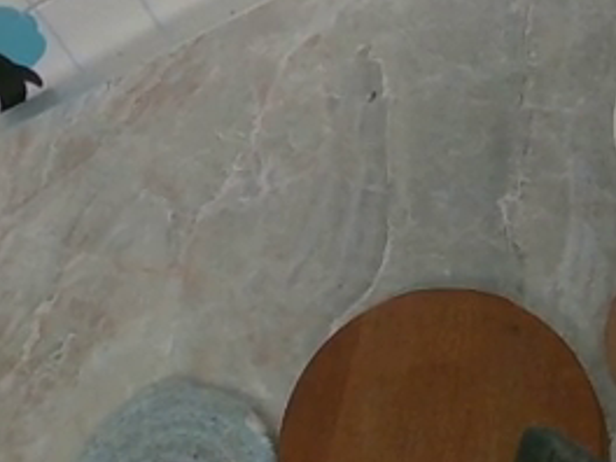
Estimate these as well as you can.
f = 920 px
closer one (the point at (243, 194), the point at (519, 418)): point at (519, 418)
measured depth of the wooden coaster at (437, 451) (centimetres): 31.4
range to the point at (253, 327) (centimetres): 38.4
